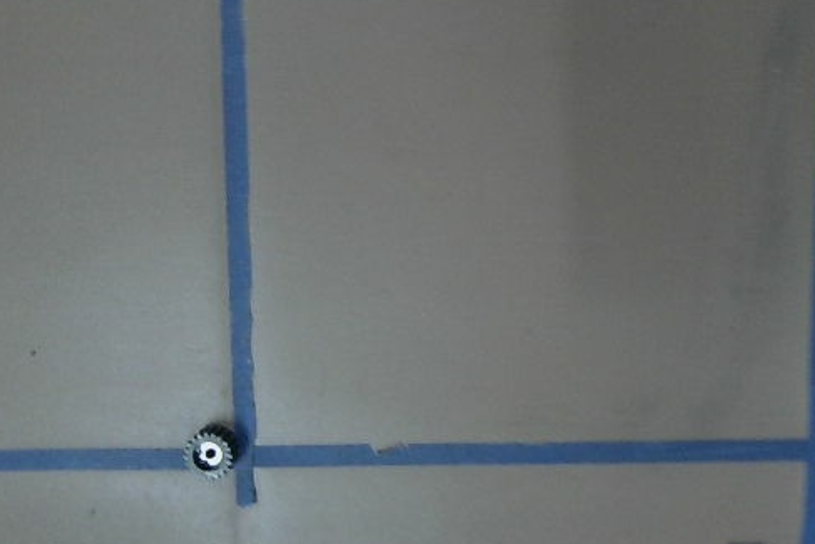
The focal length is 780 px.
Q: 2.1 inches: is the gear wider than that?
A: Nope.
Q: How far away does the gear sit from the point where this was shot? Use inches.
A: About 13.3 inches from the camera.
